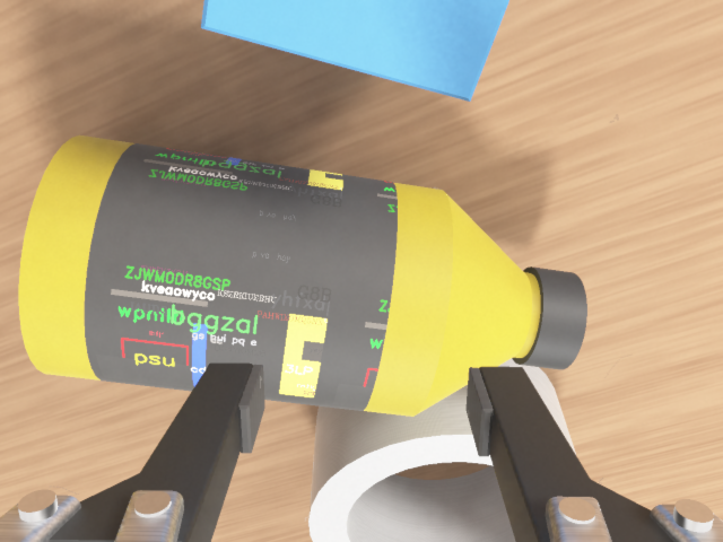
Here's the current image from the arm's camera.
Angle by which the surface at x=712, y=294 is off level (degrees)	0
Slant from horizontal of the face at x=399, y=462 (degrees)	0
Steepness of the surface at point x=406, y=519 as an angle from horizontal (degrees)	90
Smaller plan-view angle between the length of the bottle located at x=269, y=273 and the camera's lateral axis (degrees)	10
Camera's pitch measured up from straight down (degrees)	36
